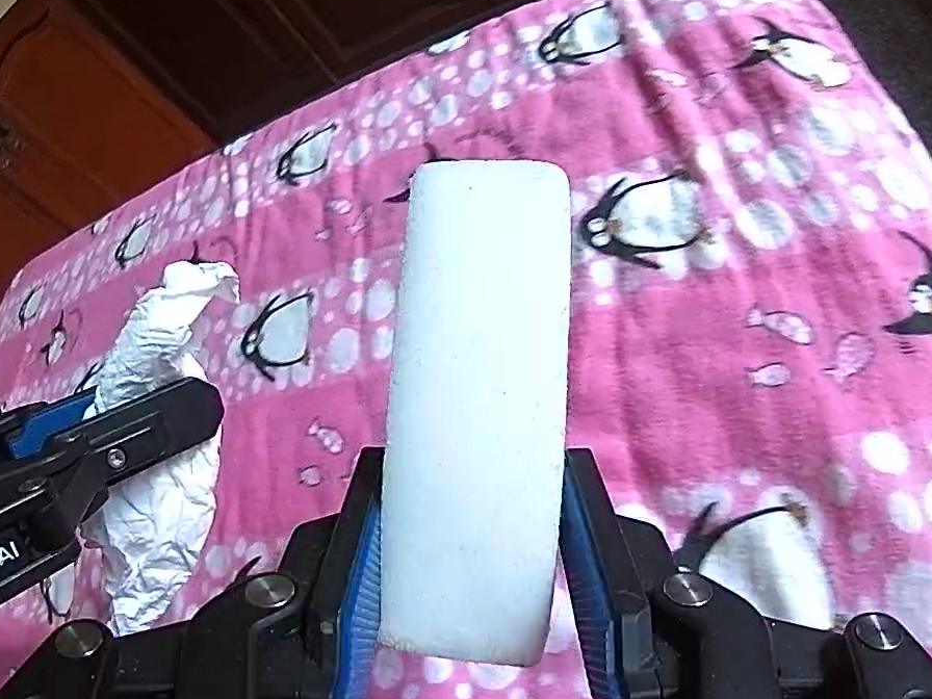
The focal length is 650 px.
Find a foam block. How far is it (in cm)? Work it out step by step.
Pixel: (477, 383)
Opposite edges: (389, 403), (565, 416)
Size in the image = sqrt((565 - 389)**2 + (416 - 403)**2) = 176 px
Physical size ~ 2.9 cm
Distance from the camera = focal length * physical size / size in the image = 650 * 2.9 / 176 = 10.7 cm
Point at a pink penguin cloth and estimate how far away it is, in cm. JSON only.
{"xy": [790, 326], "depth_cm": 18.8}
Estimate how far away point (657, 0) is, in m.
0.30
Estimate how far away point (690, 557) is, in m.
0.17
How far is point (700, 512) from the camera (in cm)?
17.5
